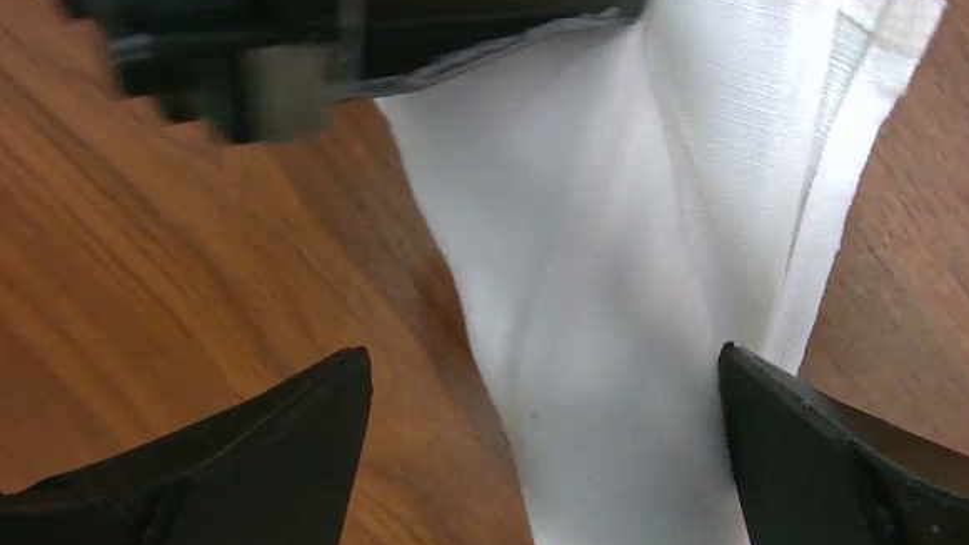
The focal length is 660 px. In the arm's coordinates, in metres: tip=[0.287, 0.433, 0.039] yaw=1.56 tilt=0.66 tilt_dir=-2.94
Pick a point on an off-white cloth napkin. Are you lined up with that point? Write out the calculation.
Off-white cloth napkin: at (636, 189)
Where the gripper would land if it went straight down: (548, 346)
Offset right in the picture ≈ 0.021 m
Offset up in the picture ≈ 0.038 m
Picture right, in the arm's axes = (cos(yaw), sin(yaw)) = (cos(1.56), sin(1.56)) = (0.011, 1.000)
Picture up, in the arm's axes = (-sin(yaw), cos(yaw)) = (-1.000, 0.011)
Move = offset right * picture right + offset up * picture up = 0.021 * (0.011, 1.000) + 0.038 * (-1.000, 0.011) = (-0.038, 0.021) m
New position = tip + move = (0.287, 0.433) + (-0.038, 0.021) = (0.249, 0.454) m
Length of the move = sqrt((-0.038)^2 + 0.021^2) = 0.043 m
Lined up (within 0.02 m)? 0.043 >= 0.02, so no
